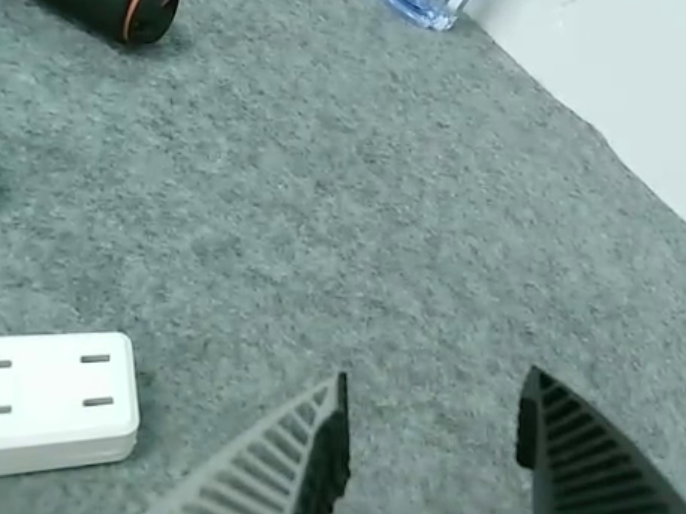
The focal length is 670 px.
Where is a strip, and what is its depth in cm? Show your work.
Location: (39, 402)
Edge pixels: (34, 334), (42, 469)
Apparent span = sqrt((42 - 34)^2 + (469 - 334)^2) = 135 px
Real span: about 3.3 cm
Depth = focal length * real span / apparent span = 670 * 3.3 / 135 = 16.4 cm
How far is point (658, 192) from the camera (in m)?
0.455
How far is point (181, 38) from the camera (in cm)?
29.9
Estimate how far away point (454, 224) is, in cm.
31.9
